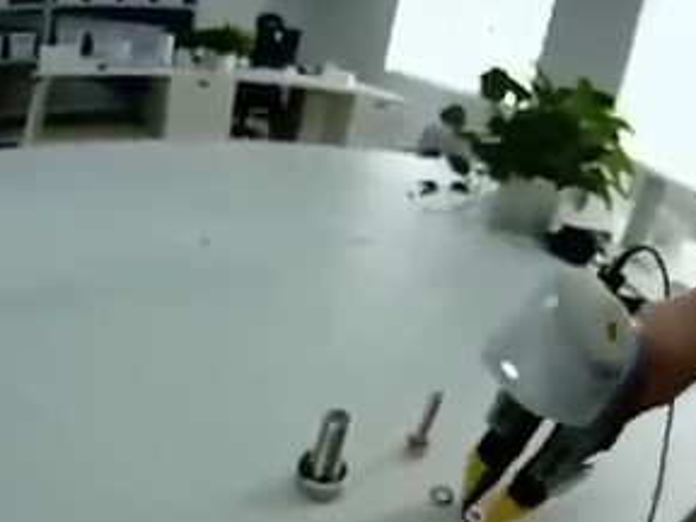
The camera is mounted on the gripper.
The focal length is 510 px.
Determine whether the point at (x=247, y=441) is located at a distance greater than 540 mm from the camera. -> No.
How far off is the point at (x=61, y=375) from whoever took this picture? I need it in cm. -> 38.0 cm.
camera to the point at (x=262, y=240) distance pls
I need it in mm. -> 715 mm.
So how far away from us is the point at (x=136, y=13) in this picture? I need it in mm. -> 4558 mm.
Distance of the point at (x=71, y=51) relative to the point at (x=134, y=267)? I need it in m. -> 2.598 m.
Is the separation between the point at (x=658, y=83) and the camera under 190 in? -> Yes.
